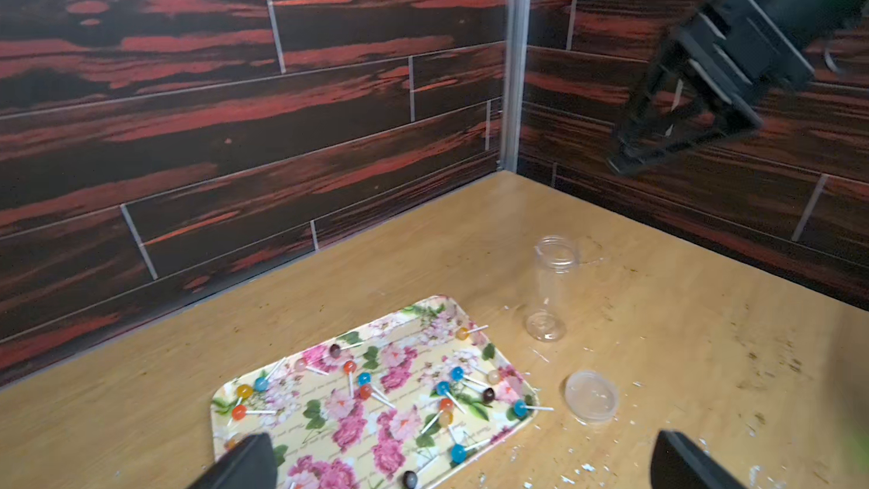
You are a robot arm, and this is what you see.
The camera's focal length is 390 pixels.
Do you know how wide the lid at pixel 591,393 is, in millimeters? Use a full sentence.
Edge to edge, the lid at pixel 591,393 spans 59 millimeters.
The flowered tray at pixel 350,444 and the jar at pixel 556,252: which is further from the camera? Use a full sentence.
Seen from the camera, of the flowered tray at pixel 350,444 and the jar at pixel 556,252 the further one is the jar.
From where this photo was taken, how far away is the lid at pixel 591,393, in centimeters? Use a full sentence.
From where the picture was taken, the lid at pixel 591,393 is about 43.2 centimeters away.
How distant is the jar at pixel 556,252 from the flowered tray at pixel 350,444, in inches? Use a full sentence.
The Euclidean distance from the flowered tray at pixel 350,444 to the jar at pixel 556,252 measures 11.4 inches.
